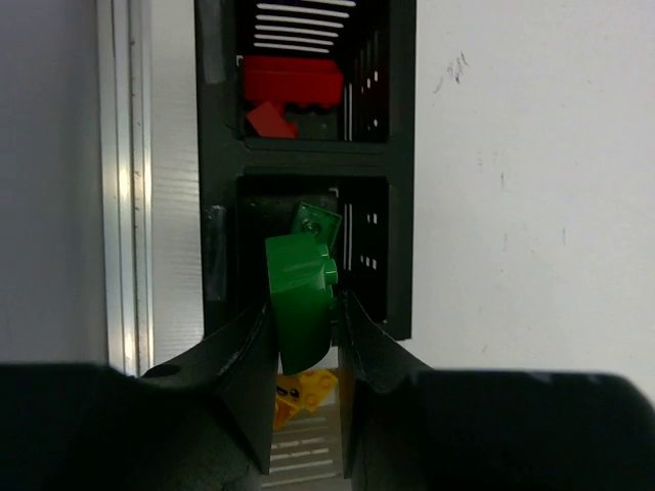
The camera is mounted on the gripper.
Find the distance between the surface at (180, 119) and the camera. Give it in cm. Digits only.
29.9
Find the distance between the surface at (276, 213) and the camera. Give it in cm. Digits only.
29.4
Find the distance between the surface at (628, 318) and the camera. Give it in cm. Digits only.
40.8
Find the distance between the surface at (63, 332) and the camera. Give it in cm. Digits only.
27.7
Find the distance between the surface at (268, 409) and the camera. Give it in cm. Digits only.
11.5
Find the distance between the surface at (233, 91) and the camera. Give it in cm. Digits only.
18.2
